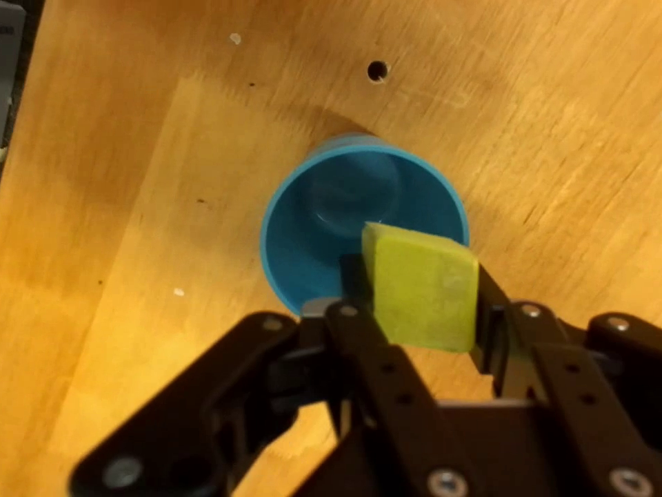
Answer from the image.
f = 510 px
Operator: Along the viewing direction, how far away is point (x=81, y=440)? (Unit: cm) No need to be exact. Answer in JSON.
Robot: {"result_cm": 32}
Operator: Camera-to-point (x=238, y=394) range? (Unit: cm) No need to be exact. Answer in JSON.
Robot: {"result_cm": 10}
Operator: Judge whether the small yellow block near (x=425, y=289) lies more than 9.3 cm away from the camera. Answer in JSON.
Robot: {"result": true}
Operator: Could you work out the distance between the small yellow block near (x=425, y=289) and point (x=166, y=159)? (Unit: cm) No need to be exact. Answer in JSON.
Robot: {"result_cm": 17}
